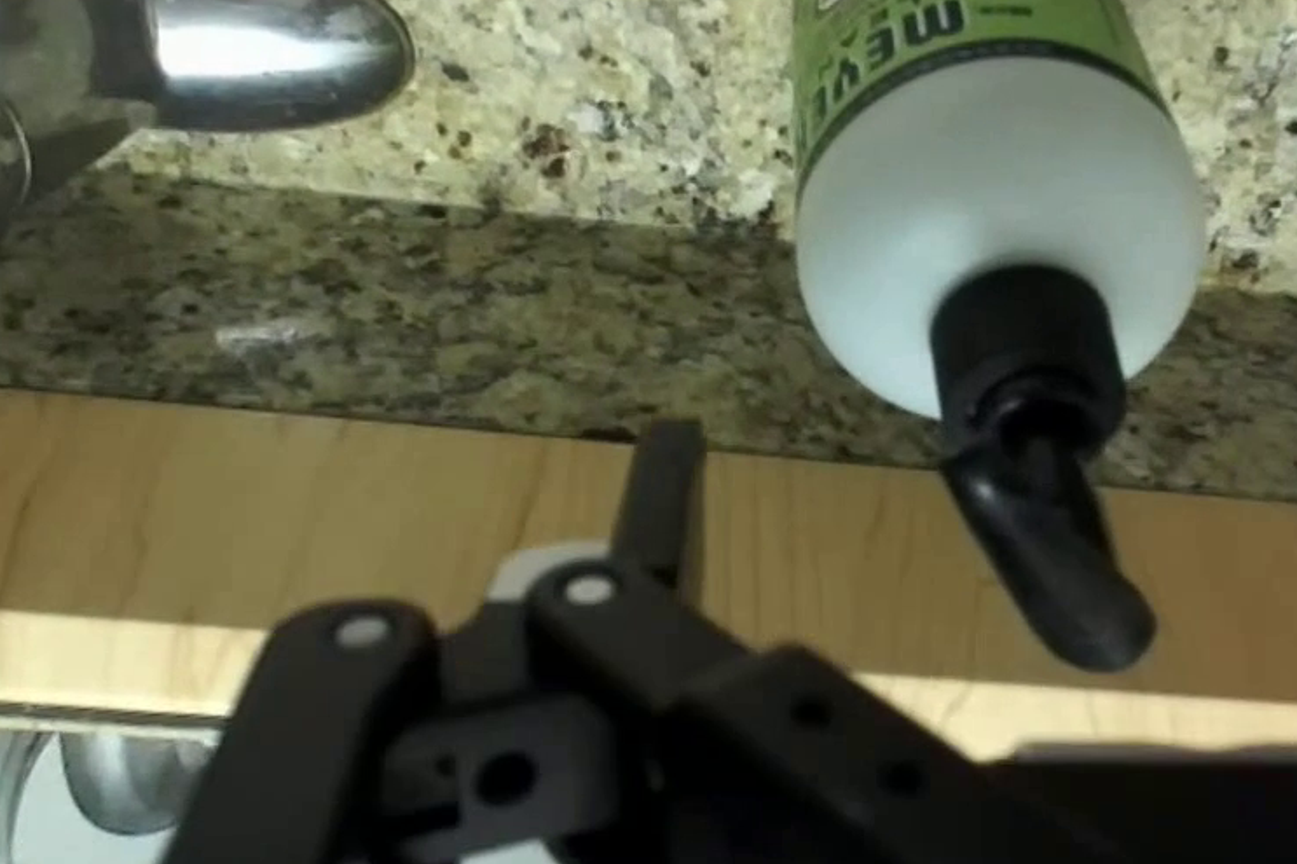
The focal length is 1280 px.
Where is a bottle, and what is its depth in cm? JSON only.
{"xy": [1001, 201], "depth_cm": 19.0}
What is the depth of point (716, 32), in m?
0.30
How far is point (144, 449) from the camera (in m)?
0.26
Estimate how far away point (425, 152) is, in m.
0.32
